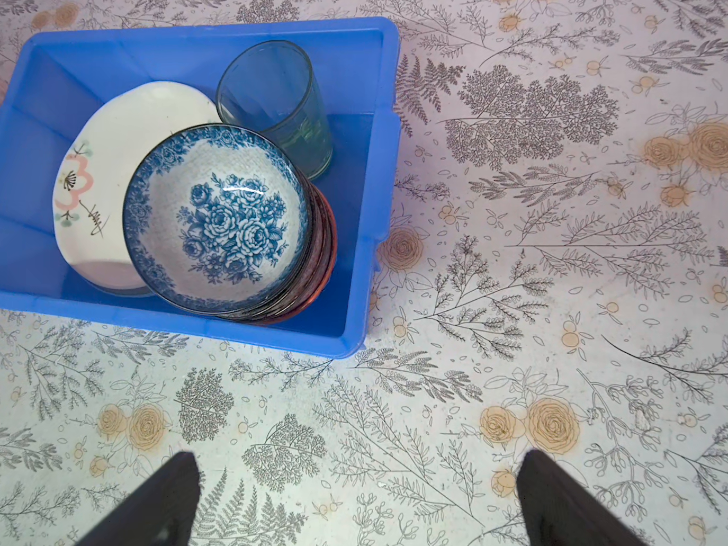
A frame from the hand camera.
Question: do i go right to grab the blue-white bowl seen at x=215, y=209? Return a boolean.
Answer: false

Question: The cream floral plate seen at x=99, y=181 sideways from the fingers: how far? Tell me briefly.
Answer: Should be 26.5 centimetres left.

Question: Along the approach direction, how far must the gripper still advance to reach the blue-white bowl seen at x=215, y=209? Tell me briefly.
Answer: 20.2 centimetres in the pointing direction.

Question: Find the depth of the cream floral plate seen at x=99, y=181. Answer in a sentence.
Answer: I'd say 37.1 centimetres.

